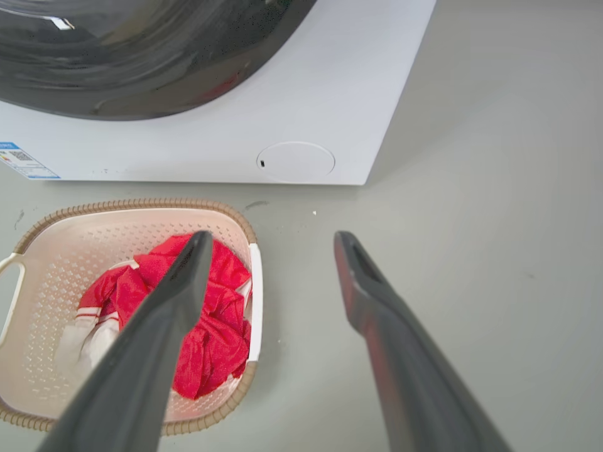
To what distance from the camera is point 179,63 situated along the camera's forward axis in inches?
10.28

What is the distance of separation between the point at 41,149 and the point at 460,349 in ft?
2.258

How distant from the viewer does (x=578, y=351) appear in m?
0.445

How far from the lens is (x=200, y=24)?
235mm

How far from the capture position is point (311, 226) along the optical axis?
1.708 ft

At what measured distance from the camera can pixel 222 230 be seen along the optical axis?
41.1 centimetres

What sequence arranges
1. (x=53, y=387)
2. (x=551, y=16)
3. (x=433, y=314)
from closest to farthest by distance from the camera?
(x=53, y=387) → (x=433, y=314) → (x=551, y=16)

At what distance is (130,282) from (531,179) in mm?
650

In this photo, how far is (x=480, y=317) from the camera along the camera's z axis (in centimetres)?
46.4

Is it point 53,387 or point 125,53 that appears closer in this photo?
point 125,53

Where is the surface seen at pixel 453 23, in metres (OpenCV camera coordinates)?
(0.341, -0.456, 0.719)

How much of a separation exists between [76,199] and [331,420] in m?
0.571

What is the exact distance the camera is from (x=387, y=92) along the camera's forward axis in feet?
1.118

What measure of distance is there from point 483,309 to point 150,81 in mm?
512

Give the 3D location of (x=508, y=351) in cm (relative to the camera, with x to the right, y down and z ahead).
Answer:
(27.9, 17.1, 44.6)

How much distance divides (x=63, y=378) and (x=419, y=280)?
51.2 cm

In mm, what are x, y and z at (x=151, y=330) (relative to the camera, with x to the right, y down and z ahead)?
(-37, 26, 73)

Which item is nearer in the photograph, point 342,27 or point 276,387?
point 342,27

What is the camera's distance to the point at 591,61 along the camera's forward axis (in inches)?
25.93

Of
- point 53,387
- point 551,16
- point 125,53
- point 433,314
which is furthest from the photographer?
point 551,16

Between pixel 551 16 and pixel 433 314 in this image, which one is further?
pixel 551 16

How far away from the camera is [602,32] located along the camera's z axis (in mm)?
697

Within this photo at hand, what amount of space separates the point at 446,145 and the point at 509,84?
0.682 feet
